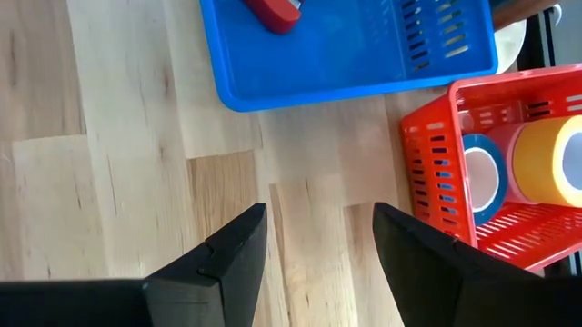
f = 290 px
Question: If you stood opposite the camera facing the lens, which side is the blue tape roll on, right or left?
A. right
B. left
Answer: B

Question: If this photo were mirrored horizontally, on which side of the gripper would the blue tape roll appear, right or left?
A. left
B. right
Answer: A

